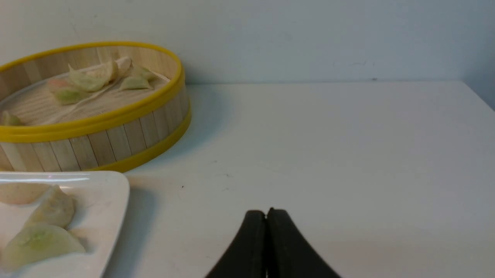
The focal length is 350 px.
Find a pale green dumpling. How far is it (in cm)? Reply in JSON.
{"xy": [43, 241], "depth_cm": 28.9}
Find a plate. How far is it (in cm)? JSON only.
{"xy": [98, 188], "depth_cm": 34.5}
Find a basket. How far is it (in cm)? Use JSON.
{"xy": [114, 140], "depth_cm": 36.6}
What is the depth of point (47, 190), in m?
0.350
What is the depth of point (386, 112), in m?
0.463
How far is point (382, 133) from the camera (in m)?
0.423
